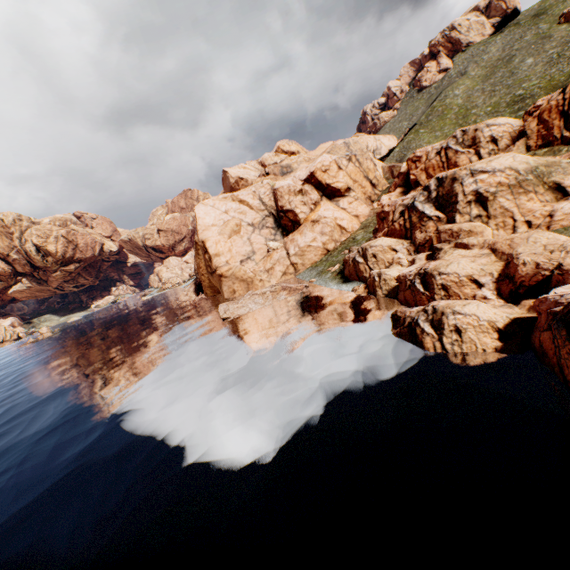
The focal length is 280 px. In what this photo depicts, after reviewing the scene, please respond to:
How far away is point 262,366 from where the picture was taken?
71.9 ft

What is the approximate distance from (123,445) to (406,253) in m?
29.1

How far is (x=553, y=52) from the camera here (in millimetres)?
65188

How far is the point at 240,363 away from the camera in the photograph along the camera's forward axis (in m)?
23.6

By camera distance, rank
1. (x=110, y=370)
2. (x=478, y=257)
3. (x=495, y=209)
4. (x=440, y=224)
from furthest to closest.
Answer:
1. (x=110, y=370)
2. (x=440, y=224)
3. (x=495, y=209)
4. (x=478, y=257)

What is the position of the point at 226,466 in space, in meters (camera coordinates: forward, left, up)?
(13.31, 2.72, -8.47)

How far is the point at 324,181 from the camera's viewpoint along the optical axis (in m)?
60.0

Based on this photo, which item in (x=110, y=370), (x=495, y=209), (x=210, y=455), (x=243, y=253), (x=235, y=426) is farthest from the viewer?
(x=243, y=253)

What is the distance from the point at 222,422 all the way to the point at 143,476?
444 centimetres

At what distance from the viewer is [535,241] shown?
59.4ft

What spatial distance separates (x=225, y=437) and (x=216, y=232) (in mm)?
47662

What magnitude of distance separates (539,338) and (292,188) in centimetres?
5328

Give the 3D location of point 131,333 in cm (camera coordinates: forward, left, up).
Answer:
(5003, 2697, -852)

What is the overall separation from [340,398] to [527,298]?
12.7 meters

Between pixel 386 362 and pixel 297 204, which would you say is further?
pixel 297 204

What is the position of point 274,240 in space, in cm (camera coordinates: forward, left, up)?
(6272, 225, 990)

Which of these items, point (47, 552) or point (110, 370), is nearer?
point (47, 552)

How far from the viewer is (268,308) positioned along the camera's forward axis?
37188mm

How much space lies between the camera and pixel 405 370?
15883 mm

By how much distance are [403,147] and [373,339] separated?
7335cm

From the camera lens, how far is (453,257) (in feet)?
74.5

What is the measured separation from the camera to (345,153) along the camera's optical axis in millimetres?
62500

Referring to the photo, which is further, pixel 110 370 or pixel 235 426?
pixel 110 370
